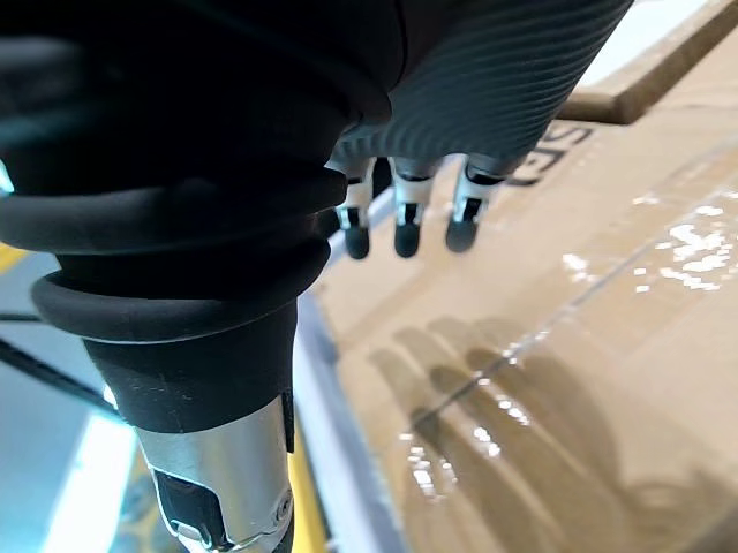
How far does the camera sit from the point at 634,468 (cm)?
12.9 cm, roughly.
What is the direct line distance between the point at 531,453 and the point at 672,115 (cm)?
It comes to 25.1 cm.
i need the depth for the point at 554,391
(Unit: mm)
Approximately 160 mm.
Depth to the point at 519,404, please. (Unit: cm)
The point at 519,404 sits about 16.5 cm away.
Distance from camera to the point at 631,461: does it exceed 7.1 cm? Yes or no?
yes
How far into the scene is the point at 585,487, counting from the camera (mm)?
About 134 mm from the camera.
